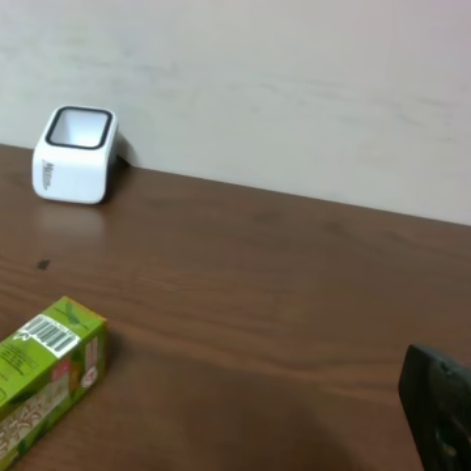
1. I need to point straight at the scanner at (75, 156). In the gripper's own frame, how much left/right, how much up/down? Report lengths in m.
Shift 0.118 metres left and 0.047 metres down.
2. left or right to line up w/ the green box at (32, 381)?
I'd say left.
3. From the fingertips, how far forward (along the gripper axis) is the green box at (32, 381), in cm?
Close to 9.4 centimetres.
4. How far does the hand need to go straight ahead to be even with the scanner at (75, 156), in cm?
About 39.6 centimetres.
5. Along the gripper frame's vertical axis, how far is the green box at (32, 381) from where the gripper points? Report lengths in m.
Move 0.088 metres down.
